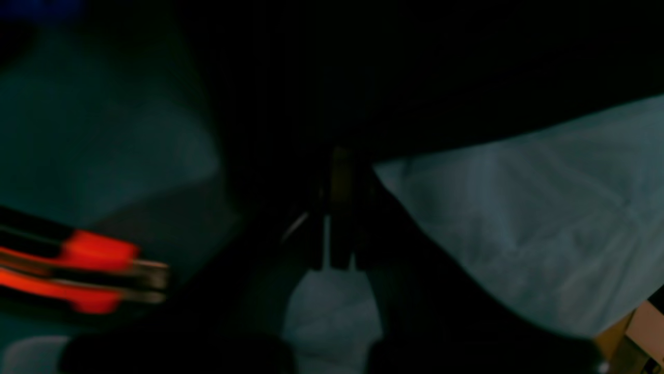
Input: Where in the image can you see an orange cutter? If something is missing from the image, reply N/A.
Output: (78,269)
